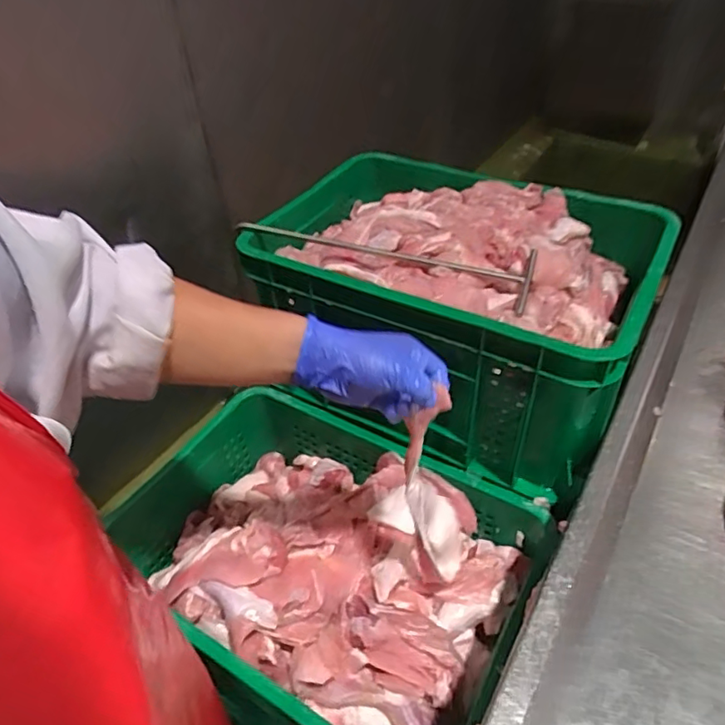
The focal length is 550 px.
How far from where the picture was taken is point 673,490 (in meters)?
0.641

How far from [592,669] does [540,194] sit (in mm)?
613

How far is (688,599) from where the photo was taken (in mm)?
543

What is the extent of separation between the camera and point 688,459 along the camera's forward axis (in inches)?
26.46

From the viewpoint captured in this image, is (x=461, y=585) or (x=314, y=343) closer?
(x=314, y=343)

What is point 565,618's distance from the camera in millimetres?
515

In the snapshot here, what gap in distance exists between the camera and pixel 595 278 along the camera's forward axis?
2.552 ft

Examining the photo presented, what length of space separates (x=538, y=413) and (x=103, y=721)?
1.820 feet

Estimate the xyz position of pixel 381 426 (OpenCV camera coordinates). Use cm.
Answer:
(2.8, 9.4, 81.6)

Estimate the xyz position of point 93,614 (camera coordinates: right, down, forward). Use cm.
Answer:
(-12.1, 11.3, 24.9)

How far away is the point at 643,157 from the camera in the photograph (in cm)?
239.9

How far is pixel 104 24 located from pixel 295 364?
2.509 feet

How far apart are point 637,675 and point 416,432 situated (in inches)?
11.37

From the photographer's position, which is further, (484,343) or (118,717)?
(484,343)

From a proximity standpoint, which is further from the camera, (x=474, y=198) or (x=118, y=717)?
(x=474, y=198)

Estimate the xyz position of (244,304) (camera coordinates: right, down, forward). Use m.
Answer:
(-0.105, -0.051, 0.492)

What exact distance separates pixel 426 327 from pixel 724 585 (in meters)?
0.398

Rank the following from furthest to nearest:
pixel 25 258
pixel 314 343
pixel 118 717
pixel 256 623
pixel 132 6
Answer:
pixel 132 6 > pixel 256 623 > pixel 314 343 > pixel 25 258 > pixel 118 717

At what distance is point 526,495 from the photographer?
72.8 centimetres

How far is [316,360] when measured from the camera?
1.593 ft

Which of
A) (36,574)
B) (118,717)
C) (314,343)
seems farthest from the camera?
(314,343)

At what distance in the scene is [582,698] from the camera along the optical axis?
48.0cm

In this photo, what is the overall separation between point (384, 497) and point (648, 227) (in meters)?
0.521
